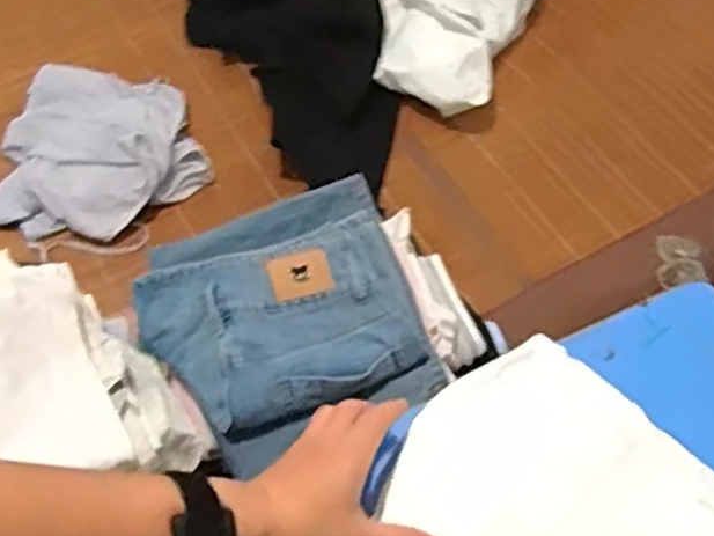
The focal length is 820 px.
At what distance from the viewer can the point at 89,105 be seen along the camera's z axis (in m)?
1.156

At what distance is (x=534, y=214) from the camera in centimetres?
113.2

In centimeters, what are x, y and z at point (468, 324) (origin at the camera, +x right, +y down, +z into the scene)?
(12.2, 6.3, 95.4)

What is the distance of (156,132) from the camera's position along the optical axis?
3.634ft

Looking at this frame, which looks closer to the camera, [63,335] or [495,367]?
[495,367]

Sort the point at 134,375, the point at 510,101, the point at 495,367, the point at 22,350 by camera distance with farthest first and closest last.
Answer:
the point at 510,101, the point at 134,375, the point at 22,350, the point at 495,367

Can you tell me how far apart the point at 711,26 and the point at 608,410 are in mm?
904

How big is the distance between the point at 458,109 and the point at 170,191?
41.6 centimetres

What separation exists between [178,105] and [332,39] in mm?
258

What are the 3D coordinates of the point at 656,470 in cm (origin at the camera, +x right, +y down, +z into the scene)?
(18.9, 12.8, 55.5)

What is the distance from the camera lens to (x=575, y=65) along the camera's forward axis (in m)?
1.248

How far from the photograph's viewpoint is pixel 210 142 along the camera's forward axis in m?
1.172

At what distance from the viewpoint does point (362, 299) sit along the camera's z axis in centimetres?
82.2

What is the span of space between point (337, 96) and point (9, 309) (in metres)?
0.674

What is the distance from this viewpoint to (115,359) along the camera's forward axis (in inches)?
29.66

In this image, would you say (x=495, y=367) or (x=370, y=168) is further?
(x=370, y=168)

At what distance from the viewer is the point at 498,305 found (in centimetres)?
104.8

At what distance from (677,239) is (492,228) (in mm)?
232

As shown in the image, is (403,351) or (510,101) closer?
(403,351)

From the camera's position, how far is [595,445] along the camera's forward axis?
22.06 inches

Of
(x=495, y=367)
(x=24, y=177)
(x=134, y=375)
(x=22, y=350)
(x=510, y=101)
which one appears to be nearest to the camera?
(x=495, y=367)

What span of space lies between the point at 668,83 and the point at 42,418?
988 millimetres

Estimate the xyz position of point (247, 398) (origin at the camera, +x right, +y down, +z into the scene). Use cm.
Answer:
(-10.7, 12.4, 78.4)
